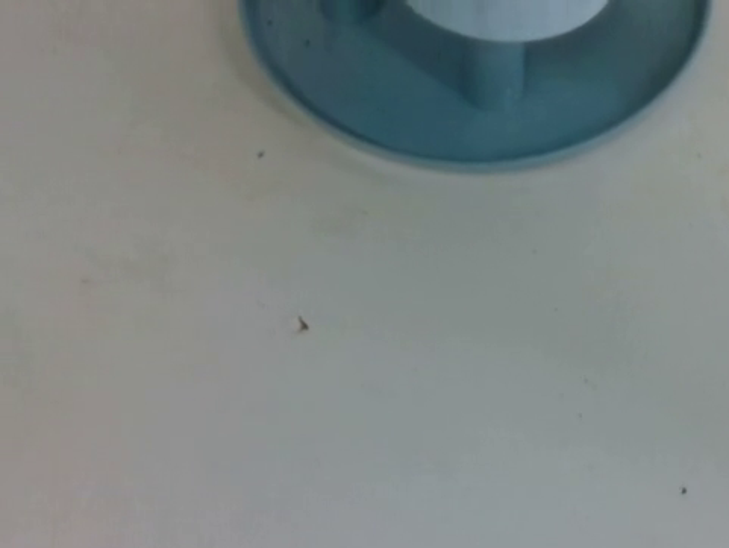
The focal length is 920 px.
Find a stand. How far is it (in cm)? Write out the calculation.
Pixel: (456, 123)
Edge pixels: (278, 83), (669, 83)
Size in pixels = 669 − 278 = 391 px
Physical size ≈ 15.1 cm
Depth = focal length × physical size ÷ size in pixels = 920 × 15.1 ÷ 391 = 35.5 cm
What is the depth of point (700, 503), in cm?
29.7
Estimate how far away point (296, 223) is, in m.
0.339
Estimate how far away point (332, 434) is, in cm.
30.6
